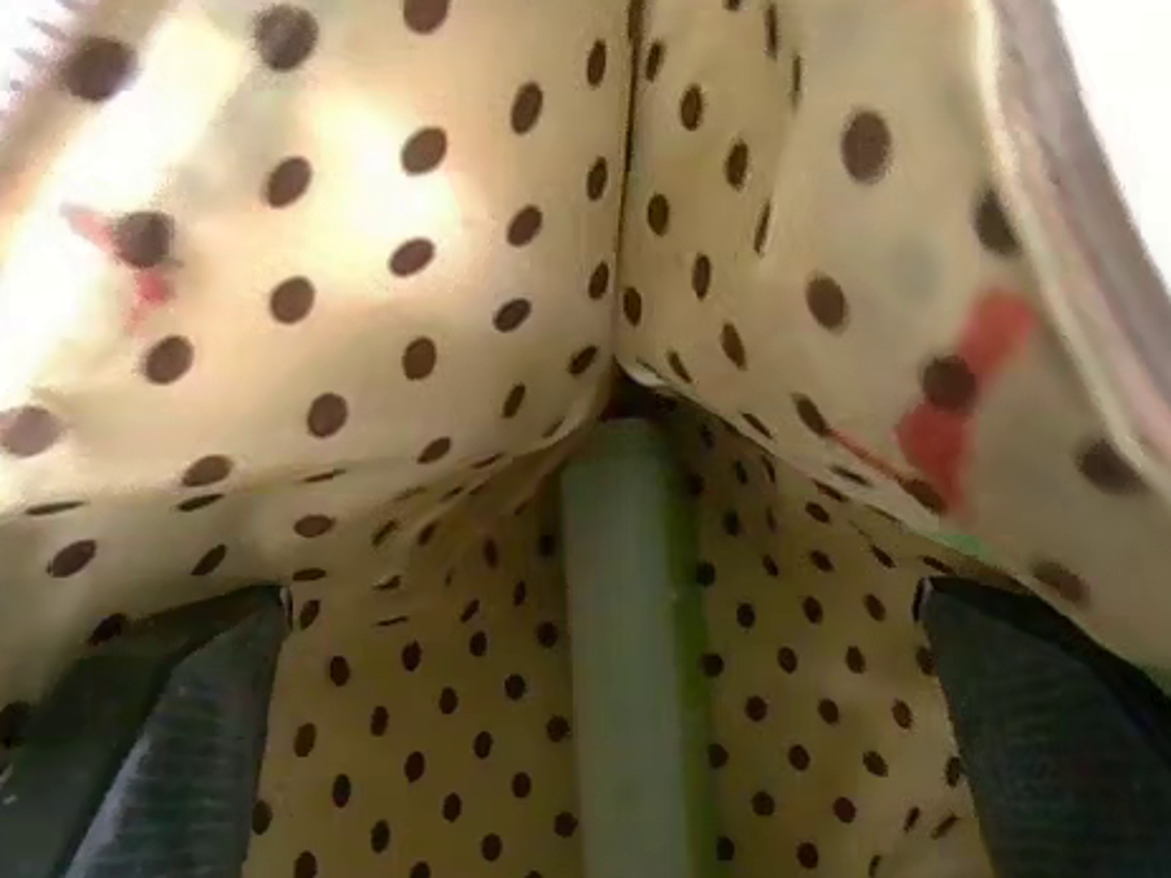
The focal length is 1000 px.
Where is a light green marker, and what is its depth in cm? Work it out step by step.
Location: (642, 763)
Edge pixels: (578, 784), (709, 778)
Apparent size = √((709 - 578)² + (784 - 778)²) = 131 px
Actual size ≈ 1.7 cm
Depth = focal length × actual size / apparent size = 1000 × 1.7 / 131 = 13.0 cm
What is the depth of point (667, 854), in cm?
12.7
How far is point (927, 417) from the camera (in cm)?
6.5
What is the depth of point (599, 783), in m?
0.129
